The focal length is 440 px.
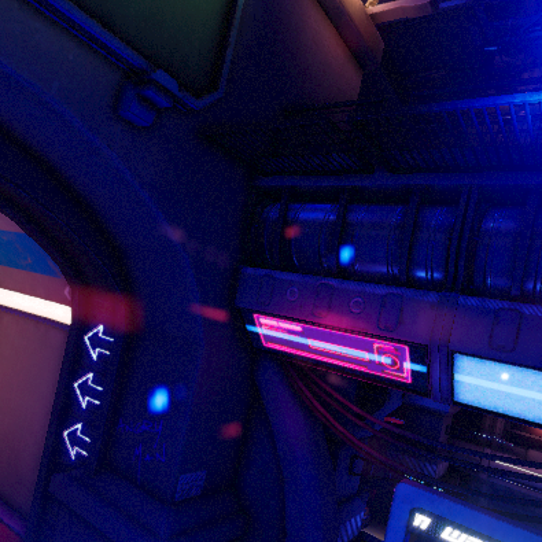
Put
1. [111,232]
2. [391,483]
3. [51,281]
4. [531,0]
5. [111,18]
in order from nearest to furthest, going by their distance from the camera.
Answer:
[111,18] → [111,232] → [51,281] → [391,483] → [531,0]

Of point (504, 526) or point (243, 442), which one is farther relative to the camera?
point (243, 442)

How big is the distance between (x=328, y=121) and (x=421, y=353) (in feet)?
14.7

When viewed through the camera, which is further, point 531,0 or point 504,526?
point 531,0

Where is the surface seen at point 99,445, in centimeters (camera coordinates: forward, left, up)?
(1100, 449, -459)

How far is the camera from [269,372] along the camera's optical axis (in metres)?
11.5

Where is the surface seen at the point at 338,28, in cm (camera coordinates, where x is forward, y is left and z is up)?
(1323, -189, 674)

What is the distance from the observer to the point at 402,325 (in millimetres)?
8242

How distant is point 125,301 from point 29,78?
19.2 feet

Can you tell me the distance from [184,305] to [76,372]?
4.91 metres

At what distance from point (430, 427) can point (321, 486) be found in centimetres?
1473

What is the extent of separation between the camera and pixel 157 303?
1077 centimetres

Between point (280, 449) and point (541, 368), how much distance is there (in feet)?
20.9

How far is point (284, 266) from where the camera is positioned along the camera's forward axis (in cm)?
1060

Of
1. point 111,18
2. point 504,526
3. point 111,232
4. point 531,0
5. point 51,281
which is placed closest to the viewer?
point 504,526

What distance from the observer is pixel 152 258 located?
10189 mm

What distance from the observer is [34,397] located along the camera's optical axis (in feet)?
46.9

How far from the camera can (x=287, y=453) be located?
10639mm

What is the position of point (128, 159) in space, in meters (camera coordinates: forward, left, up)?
(8.08, 2.55, 1.93)

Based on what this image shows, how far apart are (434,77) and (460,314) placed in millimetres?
19759

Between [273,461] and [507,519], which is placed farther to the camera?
[273,461]

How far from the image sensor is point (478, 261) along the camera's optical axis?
7.98m

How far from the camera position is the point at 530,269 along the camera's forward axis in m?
7.51
